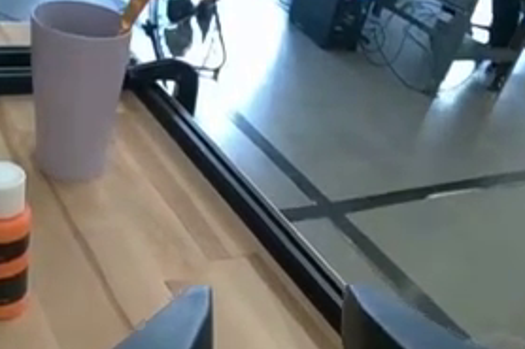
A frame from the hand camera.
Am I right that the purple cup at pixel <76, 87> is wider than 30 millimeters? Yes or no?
Yes.
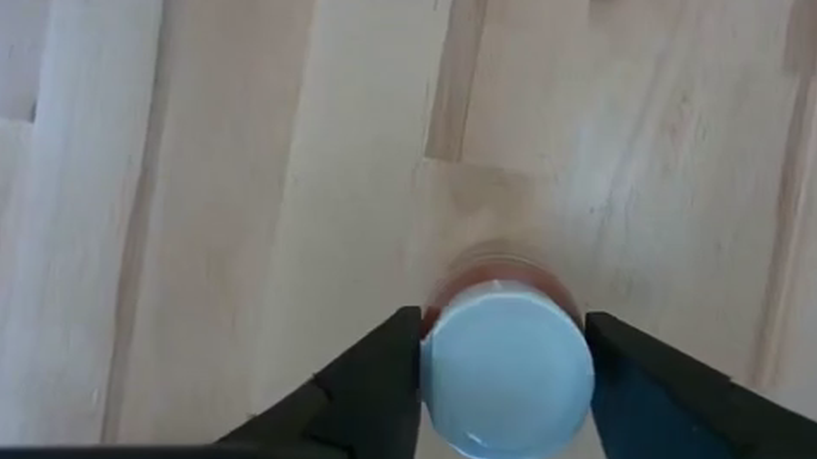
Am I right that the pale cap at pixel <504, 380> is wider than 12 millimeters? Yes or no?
Yes.
